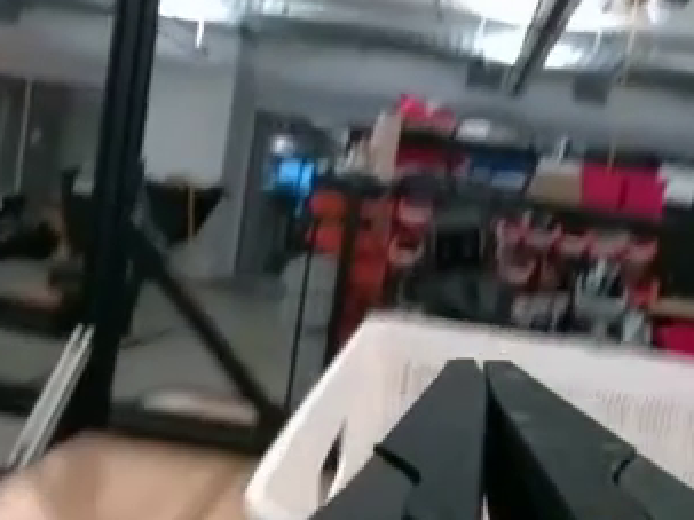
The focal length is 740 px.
Can you see whether pixel (443, 495) or pixel (56, 108) is farther from the camera?
Answer:
pixel (56, 108)
Which has the larger depth value, pixel (392, 353) or pixel (51, 40)?
Answer:
pixel (51, 40)
Which is the more distant of pixel (69, 470) and pixel (445, 445)?
Answer:
pixel (69, 470)
Say the depth of pixel (351, 250). Give it in centimetres. Round it. Just the number.
Answer:
275
Work out how far pixel (69, 470) is from pixel (445, 445). Give it in centimetres. Round it. Just the number.
Answer:
70
I'm wondering how far pixel (392, 353) is from pixel (351, 250). Give it in centimetres. Round it. Just the number.
Answer:
233
